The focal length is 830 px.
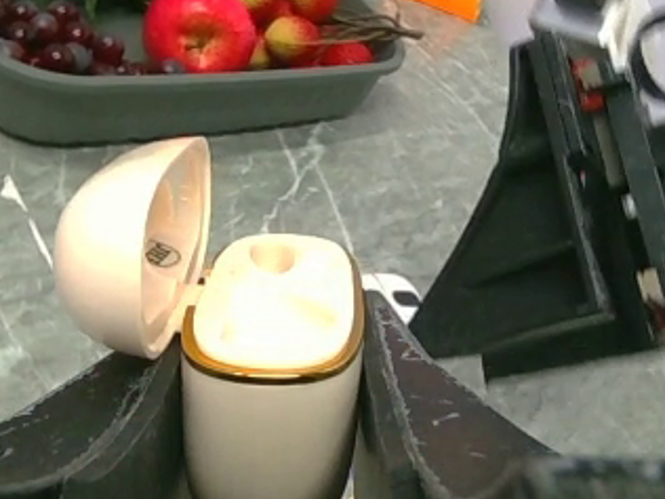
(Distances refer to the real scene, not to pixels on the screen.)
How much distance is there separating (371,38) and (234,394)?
57.9 cm

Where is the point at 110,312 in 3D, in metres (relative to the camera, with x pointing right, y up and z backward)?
(-0.026, -0.007, -0.095)

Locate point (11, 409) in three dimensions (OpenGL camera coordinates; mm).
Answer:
(-143, -71, -367)

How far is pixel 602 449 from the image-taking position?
49.8 cm

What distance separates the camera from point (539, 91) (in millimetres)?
281

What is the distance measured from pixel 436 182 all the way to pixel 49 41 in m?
0.31

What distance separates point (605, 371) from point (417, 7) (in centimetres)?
49.2

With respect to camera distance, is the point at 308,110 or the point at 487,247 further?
the point at 308,110

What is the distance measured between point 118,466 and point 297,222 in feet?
1.55

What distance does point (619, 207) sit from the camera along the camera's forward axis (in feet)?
0.90

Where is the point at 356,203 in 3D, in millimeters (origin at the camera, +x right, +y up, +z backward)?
(17, 33, -582)

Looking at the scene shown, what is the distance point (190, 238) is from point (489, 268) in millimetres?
182

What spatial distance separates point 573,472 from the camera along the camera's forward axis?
35 mm

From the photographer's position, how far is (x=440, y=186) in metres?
0.64

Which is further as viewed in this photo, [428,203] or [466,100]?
[466,100]

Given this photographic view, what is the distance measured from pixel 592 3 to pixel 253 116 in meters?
0.29

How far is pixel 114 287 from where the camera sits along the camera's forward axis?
0.09 metres

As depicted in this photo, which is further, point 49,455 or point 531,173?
point 531,173

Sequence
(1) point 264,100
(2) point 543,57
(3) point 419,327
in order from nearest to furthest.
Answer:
(2) point 543,57 → (3) point 419,327 → (1) point 264,100

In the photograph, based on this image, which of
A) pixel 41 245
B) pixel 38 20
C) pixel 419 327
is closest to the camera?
pixel 419 327

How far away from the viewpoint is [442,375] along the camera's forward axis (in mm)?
103

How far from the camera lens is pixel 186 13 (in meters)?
0.55

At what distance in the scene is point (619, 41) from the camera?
319 millimetres
